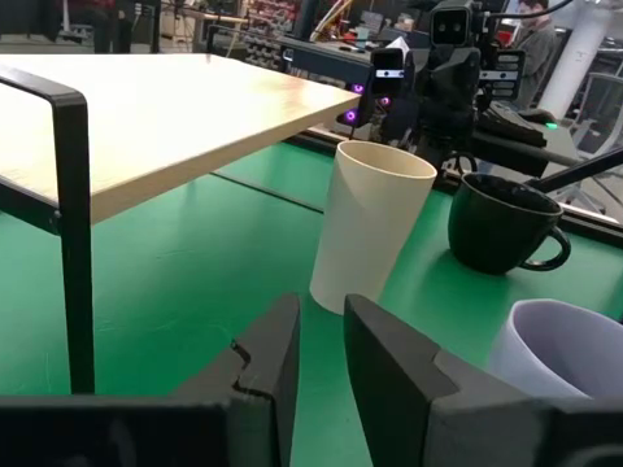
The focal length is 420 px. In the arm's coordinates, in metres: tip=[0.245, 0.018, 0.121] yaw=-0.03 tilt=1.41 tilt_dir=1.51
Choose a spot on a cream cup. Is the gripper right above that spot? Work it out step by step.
Cream cup: at (371, 227)
Where the gripper would land: below the image
Offset right in the image ≈ 0.066 m
Offset up in the image ≈ 0.187 m
Image right, in the arm's axes = (cos(yaw), sin(yaw)) = (cos(-0.03), sin(-0.03)) = (1.000, -0.030)
Image up, in the arm's axes = (-sin(yaw), cos(yaw)) = (0.030, 1.000)
Move = offset right · image right + offset up · image up = 0.066 · (1.000, -0.030) + 0.187 · (0.030, 1.000) = (0.072, 0.185) m
Goal = tip + move = (0.245, 0.018) + (0.072, 0.185) = (0.317, 0.203) m
Distance to move = √(0.072² + 0.185²) = 0.199 m
Lined up (within 0.02 m)? 0.199 ≥ 0.02, so no
